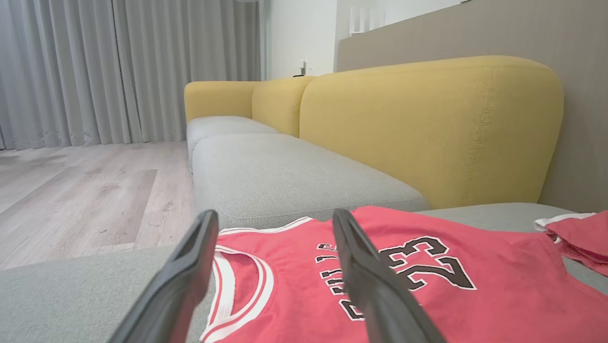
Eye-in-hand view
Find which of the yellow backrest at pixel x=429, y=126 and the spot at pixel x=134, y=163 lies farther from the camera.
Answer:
The spot at pixel x=134, y=163, I'd say.
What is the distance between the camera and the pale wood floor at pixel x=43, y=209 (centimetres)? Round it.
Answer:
That's 135 cm.
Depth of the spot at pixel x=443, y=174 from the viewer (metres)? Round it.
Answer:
Maybe 0.79 m.
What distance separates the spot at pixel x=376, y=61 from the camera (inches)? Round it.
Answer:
About 62 in from the camera.
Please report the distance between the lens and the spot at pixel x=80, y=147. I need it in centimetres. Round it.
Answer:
About 289 cm from the camera.
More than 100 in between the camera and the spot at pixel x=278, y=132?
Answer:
No.
